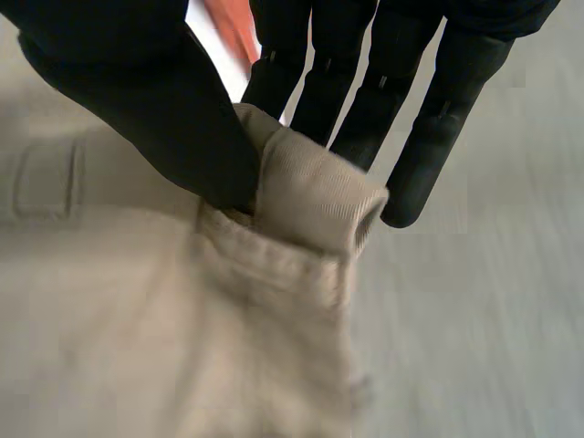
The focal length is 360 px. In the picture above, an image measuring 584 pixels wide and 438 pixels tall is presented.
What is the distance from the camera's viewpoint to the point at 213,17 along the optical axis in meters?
0.523

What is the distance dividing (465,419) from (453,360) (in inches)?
3.12

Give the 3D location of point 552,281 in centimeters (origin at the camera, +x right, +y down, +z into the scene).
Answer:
(38.1, 9.5, 51.4)

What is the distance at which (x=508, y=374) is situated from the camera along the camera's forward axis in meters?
0.507

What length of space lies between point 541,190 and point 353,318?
35.8 centimetres

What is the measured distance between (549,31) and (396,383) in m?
0.638

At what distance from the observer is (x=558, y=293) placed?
50.8 centimetres

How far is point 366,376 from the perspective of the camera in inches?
22.83

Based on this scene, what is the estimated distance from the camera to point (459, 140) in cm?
61.5

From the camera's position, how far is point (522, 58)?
0.608 m

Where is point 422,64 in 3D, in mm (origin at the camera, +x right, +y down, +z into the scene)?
(253, -287, 675)

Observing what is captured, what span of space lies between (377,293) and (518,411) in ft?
0.810

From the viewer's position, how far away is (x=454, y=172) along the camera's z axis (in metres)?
0.606

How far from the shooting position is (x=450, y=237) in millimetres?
583

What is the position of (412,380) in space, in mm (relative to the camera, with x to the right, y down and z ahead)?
(192, 255, 552)

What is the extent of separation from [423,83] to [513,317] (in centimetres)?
42.7

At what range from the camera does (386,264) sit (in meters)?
0.613

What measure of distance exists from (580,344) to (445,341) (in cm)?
17.0
